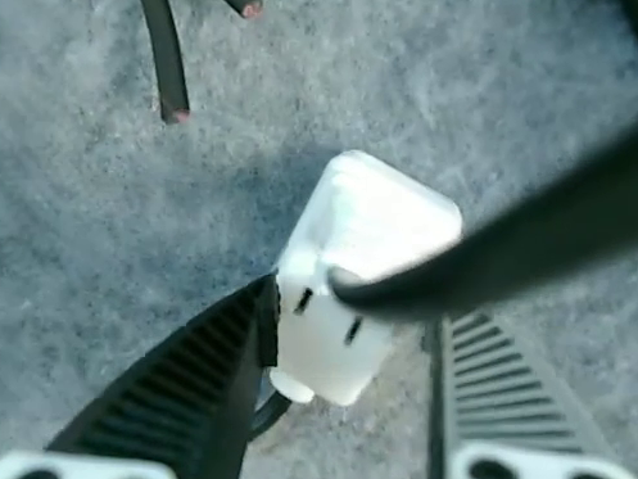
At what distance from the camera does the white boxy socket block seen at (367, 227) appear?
12.3 centimeters
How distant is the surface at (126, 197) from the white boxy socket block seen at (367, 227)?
6.4 centimeters
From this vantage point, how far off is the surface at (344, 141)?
13.1 centimeters
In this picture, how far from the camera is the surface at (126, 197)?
14.6 centimeters
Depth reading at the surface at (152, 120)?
13.9 centimeters
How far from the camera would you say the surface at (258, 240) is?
14.1 centimeters
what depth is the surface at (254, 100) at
13.2 centimeters
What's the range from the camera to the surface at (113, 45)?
13.6 centimeters
